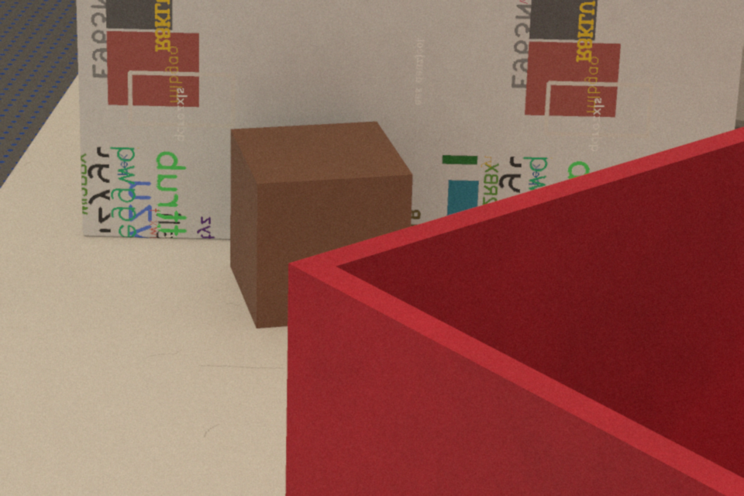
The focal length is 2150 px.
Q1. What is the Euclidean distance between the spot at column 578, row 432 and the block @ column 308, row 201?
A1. 0.295 metres

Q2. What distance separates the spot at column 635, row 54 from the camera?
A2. 0.631 metres

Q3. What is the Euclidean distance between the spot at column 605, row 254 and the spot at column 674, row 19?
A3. 0.256 metres

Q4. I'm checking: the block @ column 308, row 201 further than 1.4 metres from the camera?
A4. Nope

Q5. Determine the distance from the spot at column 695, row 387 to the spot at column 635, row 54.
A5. 0.233 metres

